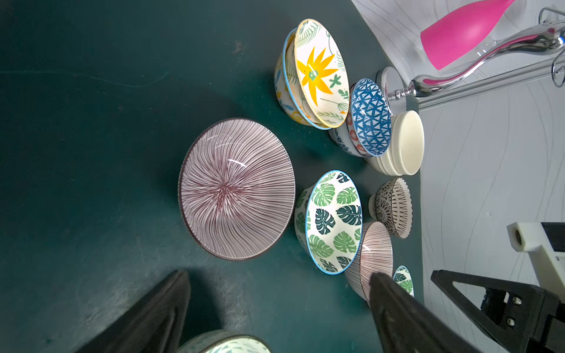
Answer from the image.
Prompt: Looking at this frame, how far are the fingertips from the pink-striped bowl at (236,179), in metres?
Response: About 0.130 m from the pink-striped bowl at (236,179).

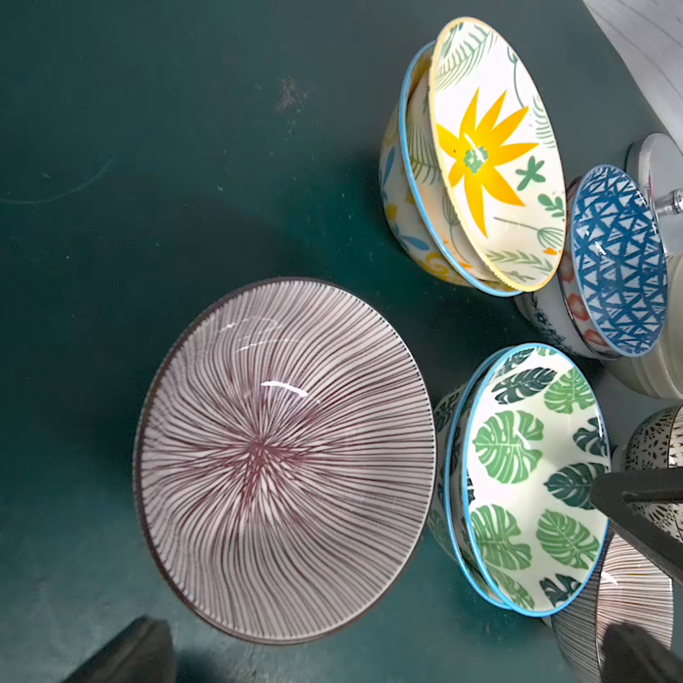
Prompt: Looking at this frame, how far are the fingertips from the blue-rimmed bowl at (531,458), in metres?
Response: About 0.198 m from the blue-rimmed bowl at (531,458).

